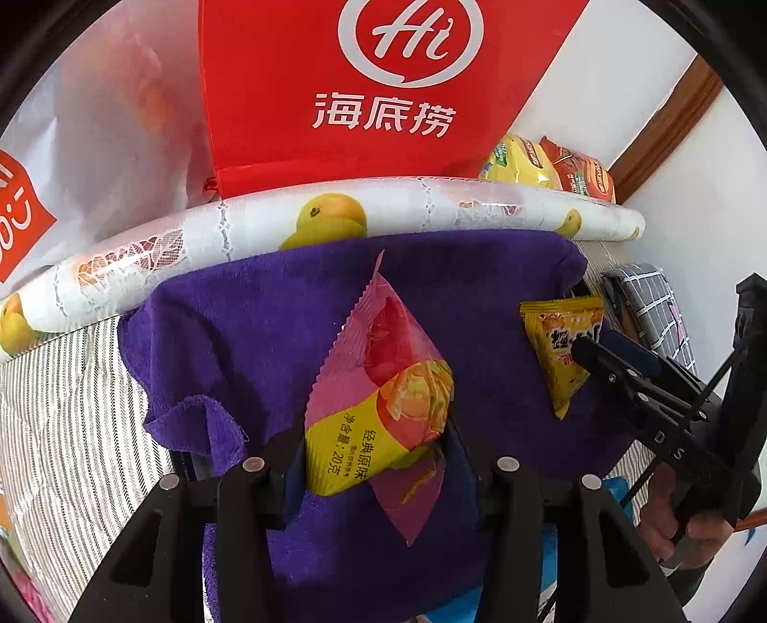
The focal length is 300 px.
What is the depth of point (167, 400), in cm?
11.1
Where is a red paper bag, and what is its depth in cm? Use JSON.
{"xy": [329, 89], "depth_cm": 12.5}
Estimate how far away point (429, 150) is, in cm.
18.8
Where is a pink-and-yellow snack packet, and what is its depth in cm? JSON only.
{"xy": [382, 392], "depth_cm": 9.1}
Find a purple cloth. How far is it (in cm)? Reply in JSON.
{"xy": [227, 347], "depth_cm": 15.4}
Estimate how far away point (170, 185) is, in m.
0.15
